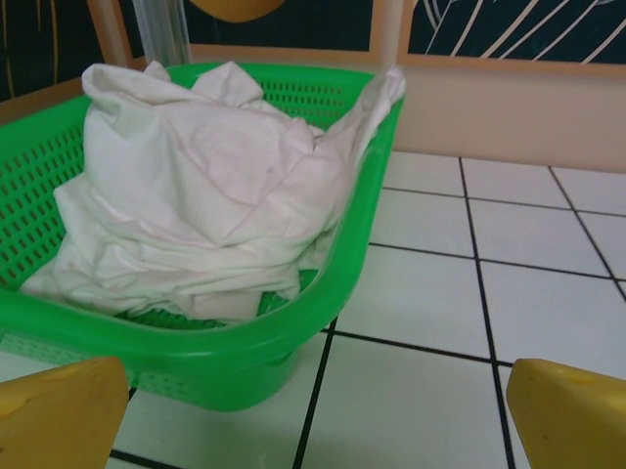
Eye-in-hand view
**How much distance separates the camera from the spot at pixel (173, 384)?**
17.9 cm

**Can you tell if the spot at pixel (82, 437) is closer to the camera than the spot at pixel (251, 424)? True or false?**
True

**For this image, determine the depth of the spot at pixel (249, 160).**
29.8 cm

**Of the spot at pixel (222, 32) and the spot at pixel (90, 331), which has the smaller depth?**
The spot at pixel (90, 331)

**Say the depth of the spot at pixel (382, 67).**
43.0 cm

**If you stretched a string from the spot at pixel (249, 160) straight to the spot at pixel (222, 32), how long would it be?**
23.9 cm

